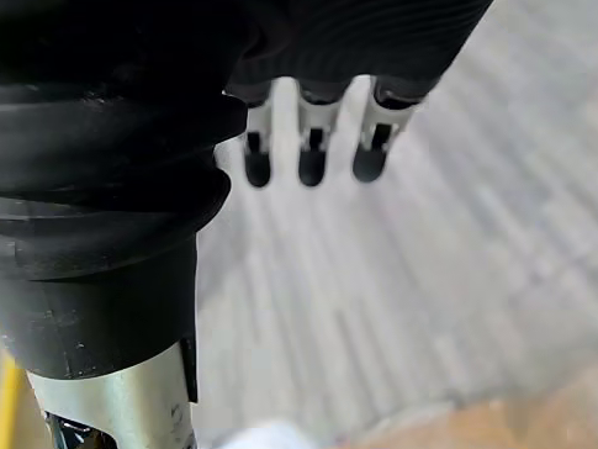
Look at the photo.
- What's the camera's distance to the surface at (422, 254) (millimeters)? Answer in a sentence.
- Along the camera's viewing axis, the surface at (422, 254) is 646 millimeters out.
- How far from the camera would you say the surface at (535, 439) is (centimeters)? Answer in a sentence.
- The surface at (535, 439) sits 50.1 centimeters from the camera.
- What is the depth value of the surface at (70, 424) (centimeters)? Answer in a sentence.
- The surface at (70, 424) lies at roughly 7.3 centimeters from the camera.
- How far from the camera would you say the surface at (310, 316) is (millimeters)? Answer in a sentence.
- The surface at (310, 316) sits 796 millimeters from the camera.
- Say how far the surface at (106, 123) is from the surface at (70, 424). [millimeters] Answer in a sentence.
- The surface at (106, 123) and the surface at (70, 424) are 64 millimeters apart.
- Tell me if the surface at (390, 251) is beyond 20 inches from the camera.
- yes
